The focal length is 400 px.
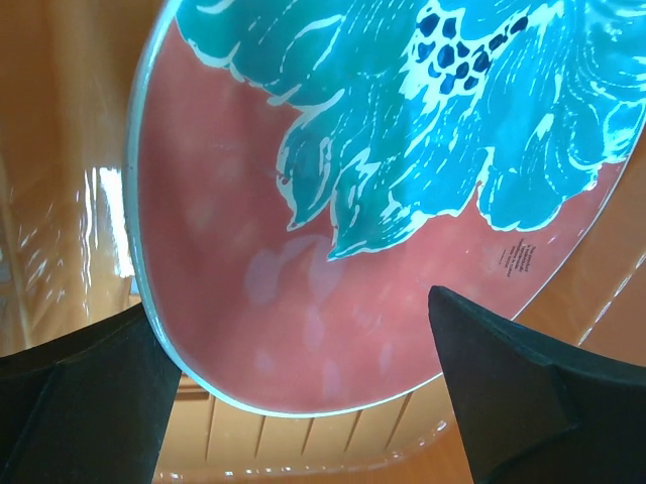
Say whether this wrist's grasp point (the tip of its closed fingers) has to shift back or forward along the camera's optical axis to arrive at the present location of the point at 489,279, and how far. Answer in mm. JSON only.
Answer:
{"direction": "forward", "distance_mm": 53}

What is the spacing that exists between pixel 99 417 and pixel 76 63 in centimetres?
11.0

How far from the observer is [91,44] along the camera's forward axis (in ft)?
0.414

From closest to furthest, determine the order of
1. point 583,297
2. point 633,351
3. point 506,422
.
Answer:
point 506,422, point 633,351, point 583,297

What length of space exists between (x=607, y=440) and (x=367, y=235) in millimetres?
104

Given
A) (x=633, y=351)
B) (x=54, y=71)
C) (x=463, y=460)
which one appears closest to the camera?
(x=54, y=71)

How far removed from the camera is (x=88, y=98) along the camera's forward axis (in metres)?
0.134

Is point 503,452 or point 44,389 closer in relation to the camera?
point 44,389

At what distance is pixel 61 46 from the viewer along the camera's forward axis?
0.123 meters

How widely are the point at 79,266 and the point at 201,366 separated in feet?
0.274

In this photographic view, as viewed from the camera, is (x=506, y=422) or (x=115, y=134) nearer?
(x=506, y=422)

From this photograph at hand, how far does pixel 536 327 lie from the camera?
226 mm

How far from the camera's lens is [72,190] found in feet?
0.487

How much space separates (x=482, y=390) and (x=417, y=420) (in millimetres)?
198

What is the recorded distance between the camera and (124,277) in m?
0.176

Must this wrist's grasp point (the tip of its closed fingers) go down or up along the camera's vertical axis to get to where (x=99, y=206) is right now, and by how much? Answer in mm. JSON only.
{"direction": "up", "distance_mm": 34}

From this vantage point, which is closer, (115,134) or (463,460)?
(115,134)

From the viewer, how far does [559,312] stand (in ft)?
0.709

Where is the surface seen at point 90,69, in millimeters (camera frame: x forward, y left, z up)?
(130, 75, 59)

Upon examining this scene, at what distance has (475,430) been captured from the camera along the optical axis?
10.7 centimetres

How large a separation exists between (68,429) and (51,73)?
111mm

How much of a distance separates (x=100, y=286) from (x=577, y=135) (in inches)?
8.65

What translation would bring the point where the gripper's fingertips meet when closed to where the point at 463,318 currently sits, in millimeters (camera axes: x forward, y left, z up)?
(-34, -45, -3)

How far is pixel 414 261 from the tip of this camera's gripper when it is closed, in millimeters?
51

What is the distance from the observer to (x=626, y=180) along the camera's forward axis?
19.1 cm

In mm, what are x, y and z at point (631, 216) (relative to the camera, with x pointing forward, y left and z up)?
(191, -154, 14)

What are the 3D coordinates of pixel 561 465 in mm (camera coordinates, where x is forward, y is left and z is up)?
(72, -45, -40)
